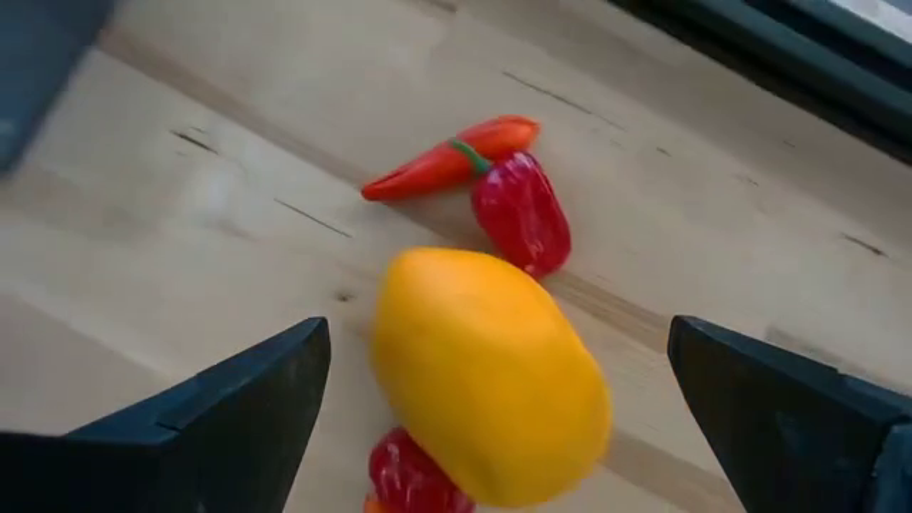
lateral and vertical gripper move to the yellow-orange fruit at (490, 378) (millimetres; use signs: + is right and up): (-5, -6)
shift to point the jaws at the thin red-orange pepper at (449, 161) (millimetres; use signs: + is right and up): (-15, 33)
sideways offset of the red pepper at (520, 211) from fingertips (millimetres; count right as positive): 6
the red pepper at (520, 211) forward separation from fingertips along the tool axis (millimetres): 36
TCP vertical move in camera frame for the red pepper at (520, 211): up
